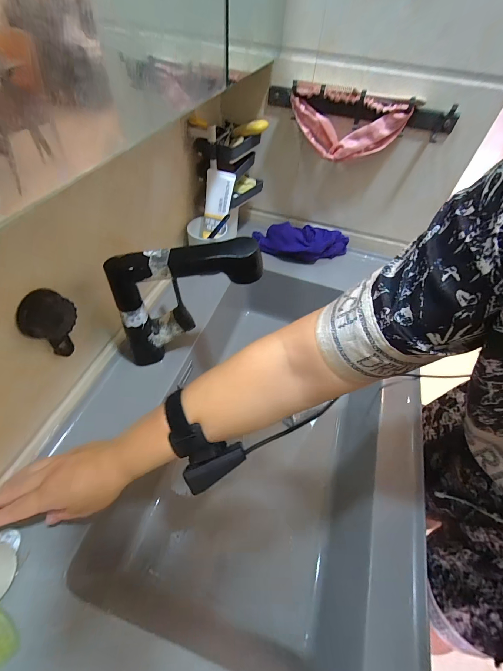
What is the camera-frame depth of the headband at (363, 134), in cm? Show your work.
Edges: (290, 98), (410, 117)
Actual size parallel to the image plane ≈ 22.5 cm
Size in pixels = √((410 - 290)² + (117 - 98)²) = 121 px
Focal length ≈ 290 px
Depth = focal length · actual size / size in pixels = 290 · 22.5 / 121 = 53.9 cm
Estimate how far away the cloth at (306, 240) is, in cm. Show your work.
Edges: (252, 236), (346, 250)
Actual size parallel to the image plane ≈ 22.7 cm
Size in pixels = √((346 - 252)² + (250 - 236)²) = 95 px
Depth = focal length · actual size / size in pixels = 290 · 22.7 / 95 = 69.3 cm
